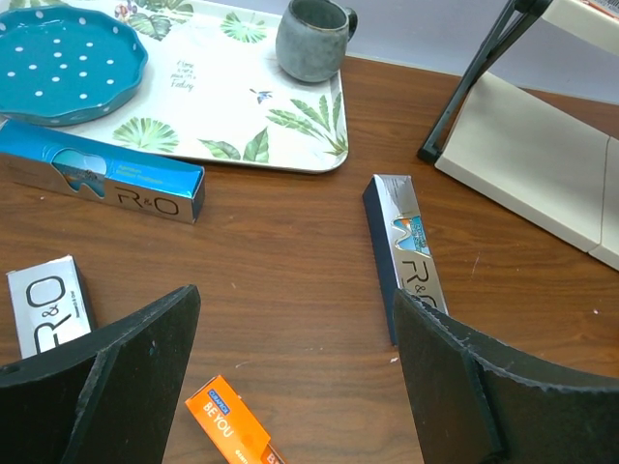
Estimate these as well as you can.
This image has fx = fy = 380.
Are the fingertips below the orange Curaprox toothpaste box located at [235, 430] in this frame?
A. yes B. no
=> B
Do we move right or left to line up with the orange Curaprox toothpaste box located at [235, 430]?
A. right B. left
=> B
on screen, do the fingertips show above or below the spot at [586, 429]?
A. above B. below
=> A
